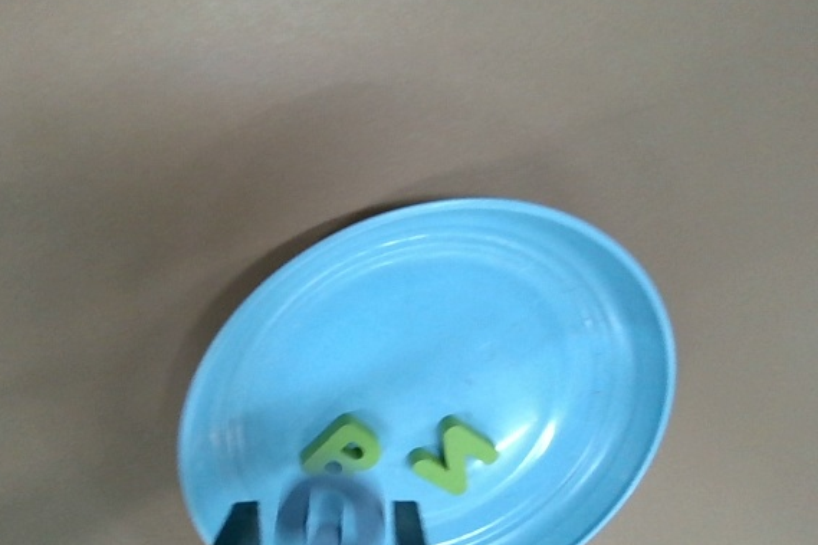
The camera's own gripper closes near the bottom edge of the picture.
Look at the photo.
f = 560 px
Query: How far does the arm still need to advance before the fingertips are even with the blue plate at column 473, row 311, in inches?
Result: about 2.3in
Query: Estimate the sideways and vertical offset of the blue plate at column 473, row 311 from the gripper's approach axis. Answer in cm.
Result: right: 5.5cm, up: 6.0cm
